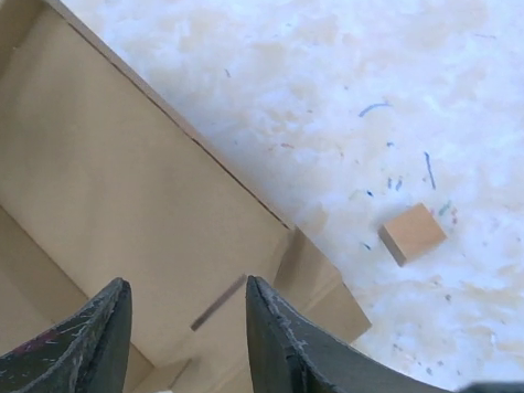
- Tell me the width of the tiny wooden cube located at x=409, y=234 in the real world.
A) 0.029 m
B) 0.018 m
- A
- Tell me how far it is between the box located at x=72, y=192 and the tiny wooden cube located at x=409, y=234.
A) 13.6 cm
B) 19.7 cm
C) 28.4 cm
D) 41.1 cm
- B
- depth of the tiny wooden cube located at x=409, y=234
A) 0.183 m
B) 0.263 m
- B
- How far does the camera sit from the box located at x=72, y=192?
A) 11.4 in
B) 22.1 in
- A
